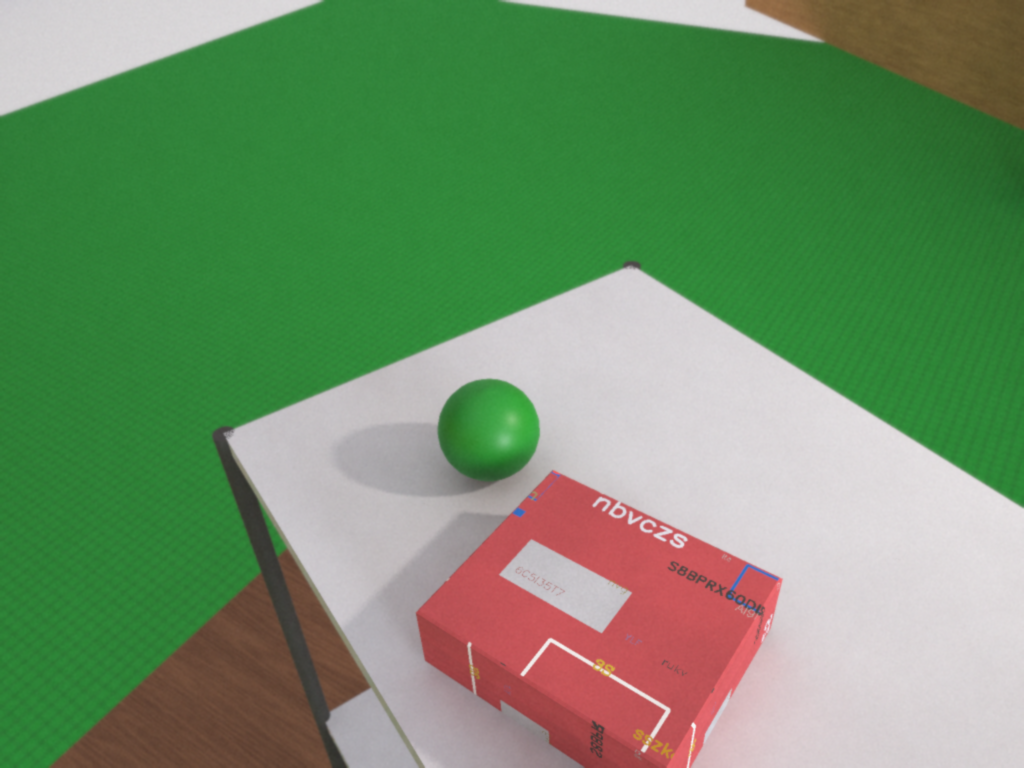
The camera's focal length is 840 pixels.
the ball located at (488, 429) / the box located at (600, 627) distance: 0.09 metres
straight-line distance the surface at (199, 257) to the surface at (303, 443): 2.87 metres
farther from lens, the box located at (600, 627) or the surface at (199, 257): the surface at (199, 257)
